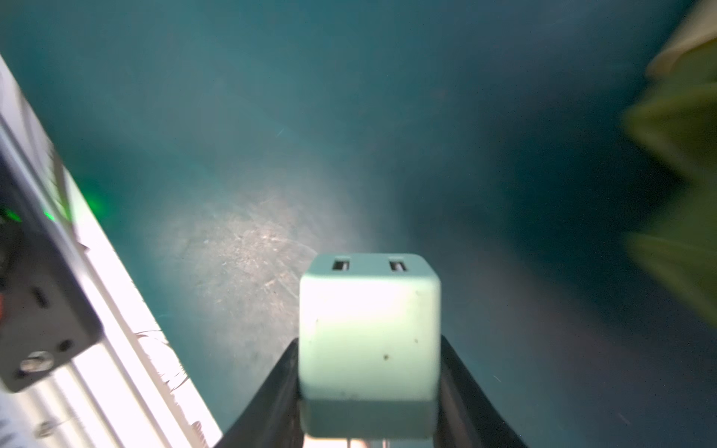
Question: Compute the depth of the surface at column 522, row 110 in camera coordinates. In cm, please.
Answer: 17.7

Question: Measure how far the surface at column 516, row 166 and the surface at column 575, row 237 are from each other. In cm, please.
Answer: 6.4

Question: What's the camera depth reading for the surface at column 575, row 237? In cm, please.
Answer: 18.0

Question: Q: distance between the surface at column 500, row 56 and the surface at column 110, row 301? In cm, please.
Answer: 32.0

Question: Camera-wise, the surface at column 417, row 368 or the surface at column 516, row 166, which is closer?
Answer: surface at column 417, row 368

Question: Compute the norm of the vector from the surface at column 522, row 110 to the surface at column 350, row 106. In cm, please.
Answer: 12.1

